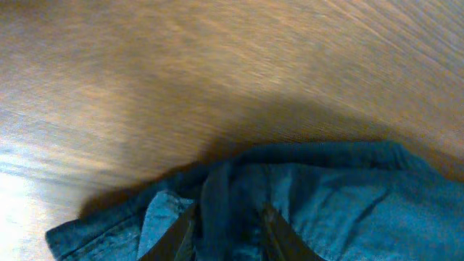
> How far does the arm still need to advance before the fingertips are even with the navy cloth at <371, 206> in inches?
2.2 in.
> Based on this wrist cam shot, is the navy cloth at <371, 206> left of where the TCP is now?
No.
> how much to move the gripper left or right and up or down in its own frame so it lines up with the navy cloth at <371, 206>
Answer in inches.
Right: 3.9 in and down: 1.9 in.
